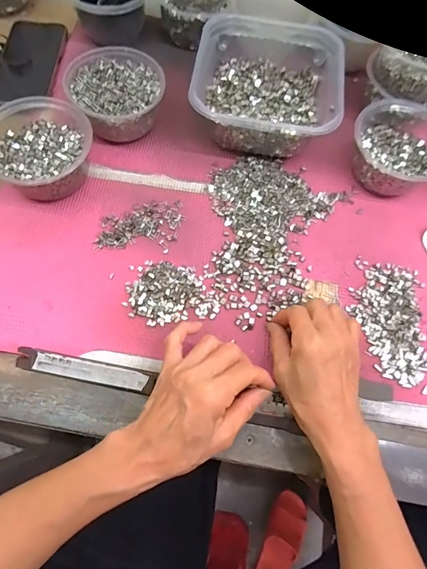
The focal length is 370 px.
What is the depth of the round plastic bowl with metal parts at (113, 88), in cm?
46.7
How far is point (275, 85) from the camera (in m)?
0.435
